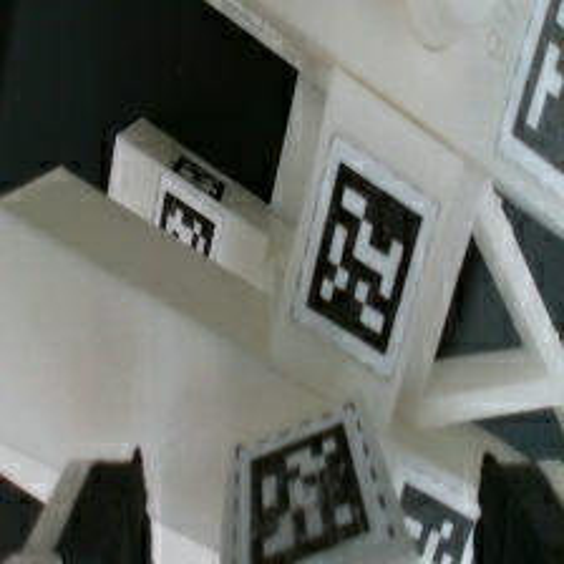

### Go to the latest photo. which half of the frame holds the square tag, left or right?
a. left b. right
b

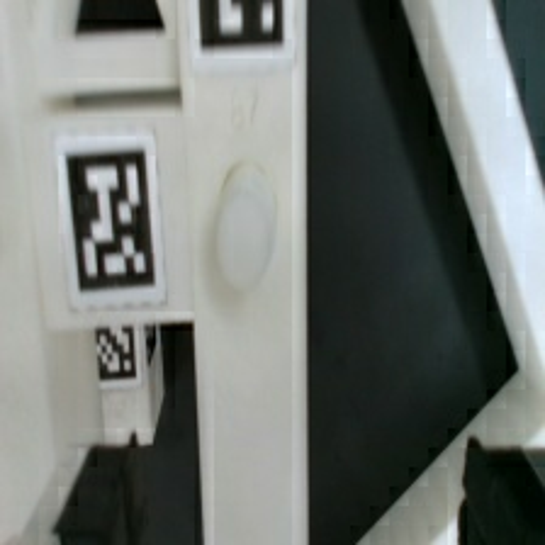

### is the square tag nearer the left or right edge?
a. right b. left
b

